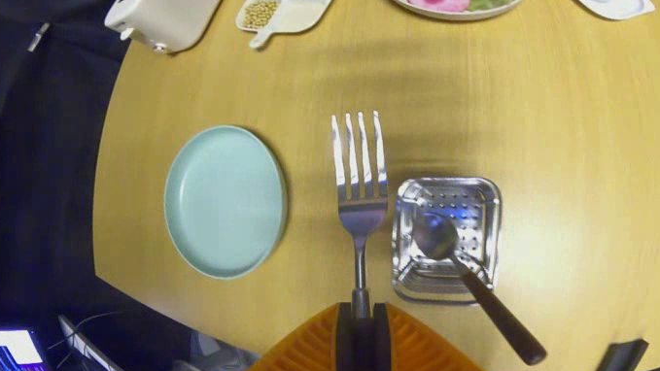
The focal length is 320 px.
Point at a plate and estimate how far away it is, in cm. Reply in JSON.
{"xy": [223, 184], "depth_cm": 38.8}
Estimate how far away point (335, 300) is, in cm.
33.8
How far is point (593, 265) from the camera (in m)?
0.259
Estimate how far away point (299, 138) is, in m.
0.368
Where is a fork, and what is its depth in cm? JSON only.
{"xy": [361, 196], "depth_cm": 15.5}
